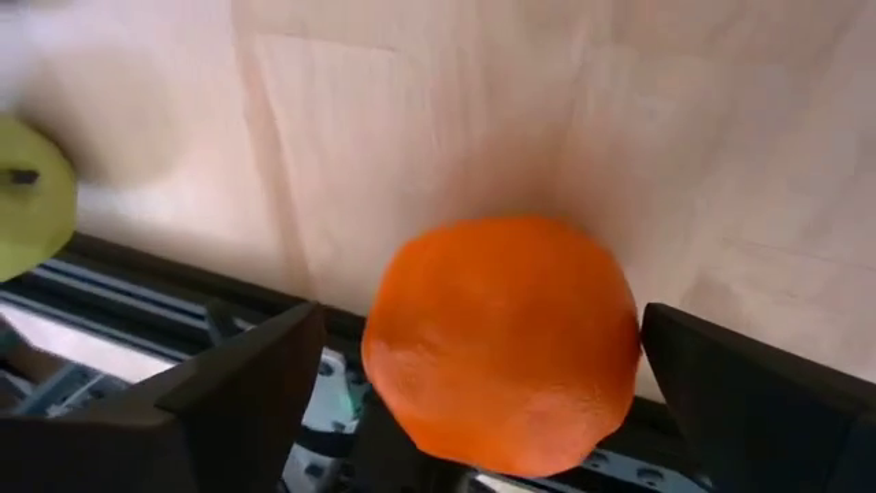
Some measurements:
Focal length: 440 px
Rebuilding this photo as paper cutout layers, should the orange at (500,344) be placed behind the green fruit at (37,178)?
[A] yes [B] no
-> B
Rebuilding this photo as paper cutout layers, should the green fruit at (37,178) be placed behind the orange at (500,344)?
[A] no [B] yes
-> B
Would the left-right distance between the green fruit at (37,178) and the orange at (500,344) start shrinking if the green fruit at (37,178) rolled toward the right of the picture?
[A] no [B] yes
-> B
Dragging the green fruit at (37,178) to the right in the image: away from the centre or toward the centre?
[A] away from the centre [B] toward the centre
-> B
